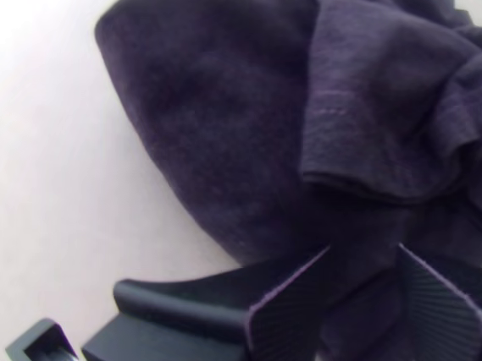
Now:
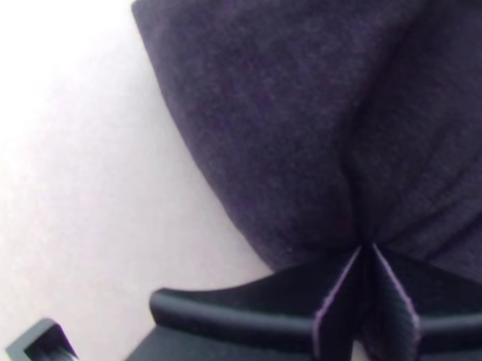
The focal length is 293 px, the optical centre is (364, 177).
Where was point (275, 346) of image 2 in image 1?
on the gripper
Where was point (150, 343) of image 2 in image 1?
on the gripper
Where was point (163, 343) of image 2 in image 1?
on the gripper
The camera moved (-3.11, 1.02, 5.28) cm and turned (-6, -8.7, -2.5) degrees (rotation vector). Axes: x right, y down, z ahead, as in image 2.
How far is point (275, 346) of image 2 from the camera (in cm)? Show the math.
Same point in image 1: it moves with the camera, so can't triangulate
Estimated depth: about 3.8 cm
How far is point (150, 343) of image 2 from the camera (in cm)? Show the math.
Same point in image 1: it moves with the camera, so can't triangulate
Estimated depth: about 3.3 cm
